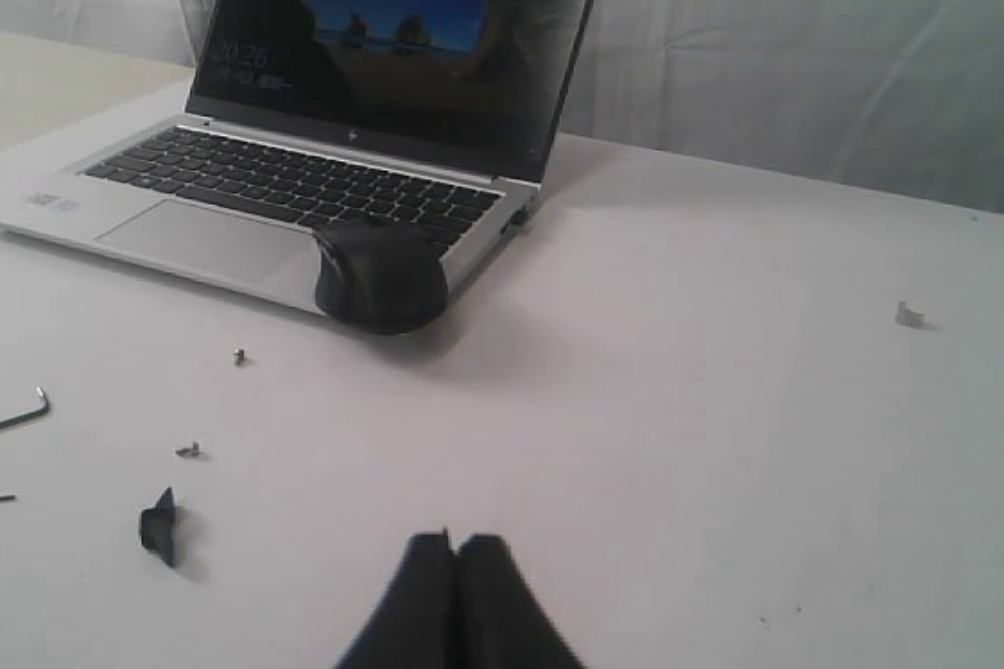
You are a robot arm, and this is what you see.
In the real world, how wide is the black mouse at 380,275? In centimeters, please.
~6.7 centimeters
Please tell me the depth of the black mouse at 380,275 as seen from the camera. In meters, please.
~0.440 meters
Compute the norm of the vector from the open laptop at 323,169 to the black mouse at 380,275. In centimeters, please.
~20.7 centimeters
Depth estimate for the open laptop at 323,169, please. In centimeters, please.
~61.8 centimeters
